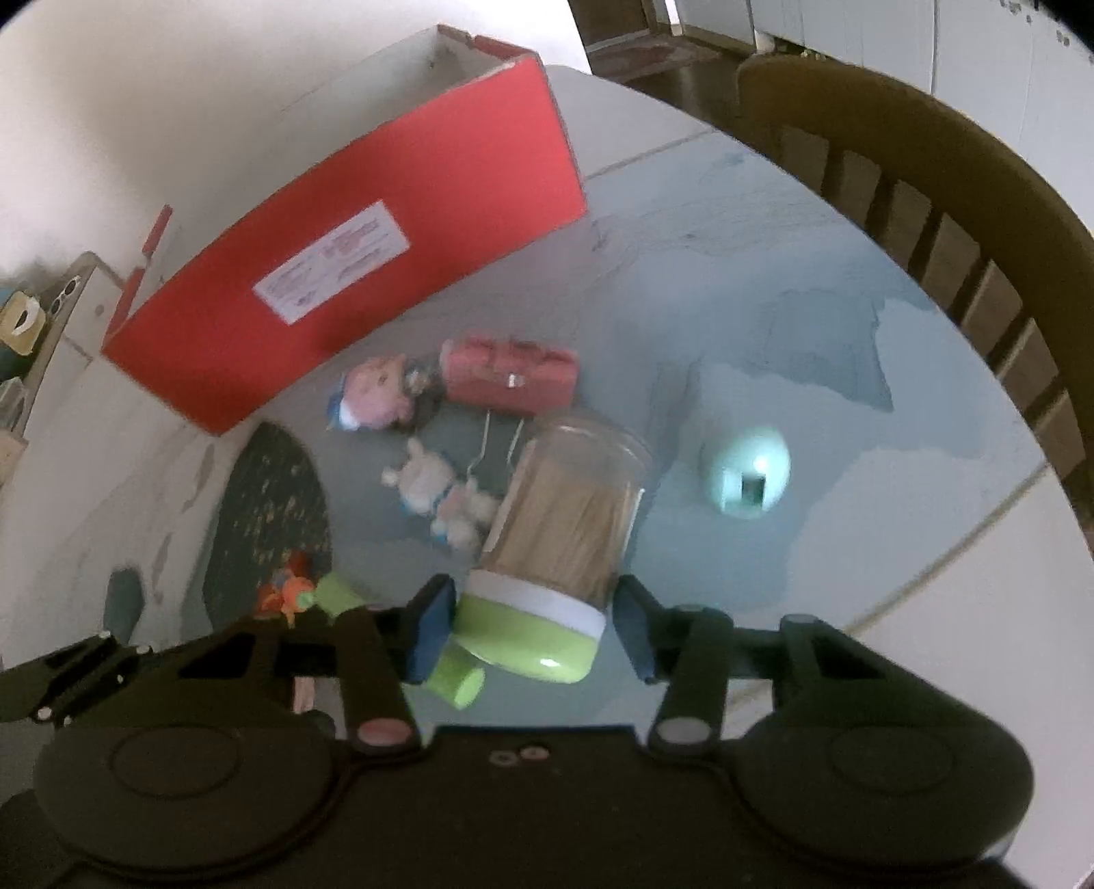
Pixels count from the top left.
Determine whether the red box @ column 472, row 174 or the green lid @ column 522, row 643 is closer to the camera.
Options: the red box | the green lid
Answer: the green lid
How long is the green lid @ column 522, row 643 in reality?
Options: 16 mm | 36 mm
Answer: 36 mm
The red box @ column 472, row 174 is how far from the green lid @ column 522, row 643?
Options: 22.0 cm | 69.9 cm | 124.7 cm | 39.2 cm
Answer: 22.0 cm
